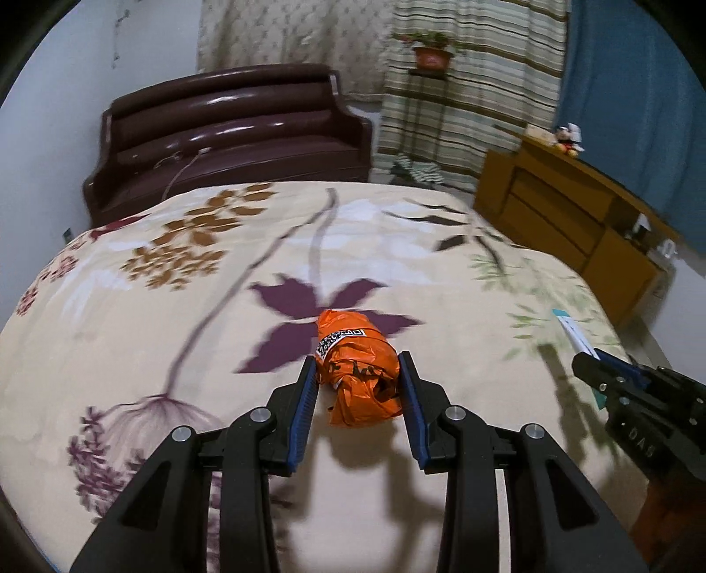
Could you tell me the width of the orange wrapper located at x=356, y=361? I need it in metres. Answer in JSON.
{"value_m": 0.032}
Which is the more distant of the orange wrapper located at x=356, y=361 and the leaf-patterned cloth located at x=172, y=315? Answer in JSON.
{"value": "leaf-patterned cloth"}
